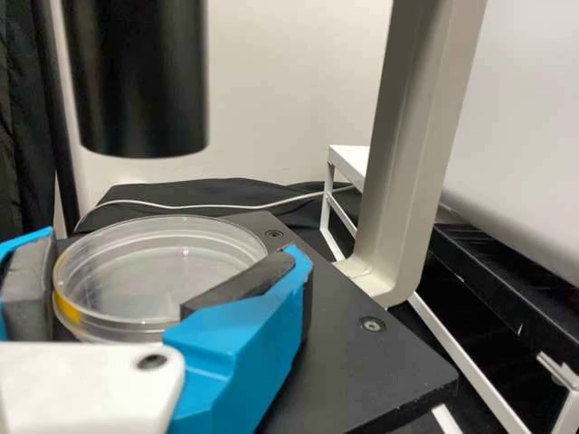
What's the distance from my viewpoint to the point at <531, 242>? around 26.1 cm
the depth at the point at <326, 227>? around 69.1 cm
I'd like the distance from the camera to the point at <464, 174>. around 31.6 cm
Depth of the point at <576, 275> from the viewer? around 23.5 cm
